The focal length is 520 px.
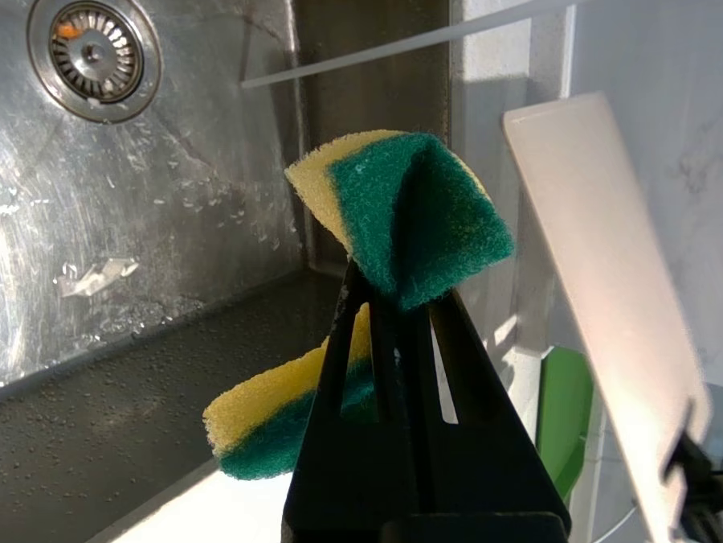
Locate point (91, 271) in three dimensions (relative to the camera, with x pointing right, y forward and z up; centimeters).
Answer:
(-24.9, 47.8, 0.0)

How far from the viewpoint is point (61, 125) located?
446 millimetres

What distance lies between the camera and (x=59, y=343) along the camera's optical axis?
1.512 feet

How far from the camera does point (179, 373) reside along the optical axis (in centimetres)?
46.4

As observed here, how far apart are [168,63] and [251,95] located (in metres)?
0.10

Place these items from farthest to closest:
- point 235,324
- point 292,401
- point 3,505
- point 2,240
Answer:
point 235,324
point 2,240
point 3,505
point 292,401

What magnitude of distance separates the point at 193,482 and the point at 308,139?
0.43 meters

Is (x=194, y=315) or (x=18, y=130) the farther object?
(x=194, y=315)

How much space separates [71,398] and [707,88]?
676 millimetres

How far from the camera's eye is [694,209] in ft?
1.94

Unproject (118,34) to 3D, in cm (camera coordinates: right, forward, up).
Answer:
(-22.0, 47.5, 21.3)

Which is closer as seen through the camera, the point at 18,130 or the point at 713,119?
the point at 18,130

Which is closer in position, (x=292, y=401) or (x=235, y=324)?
(x=292, y=401)

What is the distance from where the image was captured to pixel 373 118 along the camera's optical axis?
0.59 m

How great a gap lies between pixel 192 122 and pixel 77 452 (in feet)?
1.10

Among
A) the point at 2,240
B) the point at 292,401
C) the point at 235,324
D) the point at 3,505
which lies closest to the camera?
the point at 292,401

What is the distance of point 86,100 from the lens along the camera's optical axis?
0.46m

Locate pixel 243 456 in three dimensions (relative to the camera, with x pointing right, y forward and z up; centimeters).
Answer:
(-2.7, 11.8, -4.2)

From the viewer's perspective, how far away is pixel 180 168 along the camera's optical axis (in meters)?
0.54

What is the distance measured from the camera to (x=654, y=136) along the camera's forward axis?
0.59m

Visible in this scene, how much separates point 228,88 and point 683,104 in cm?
48.4

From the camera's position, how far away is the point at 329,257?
67.6 centimetres

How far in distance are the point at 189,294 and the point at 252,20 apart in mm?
308
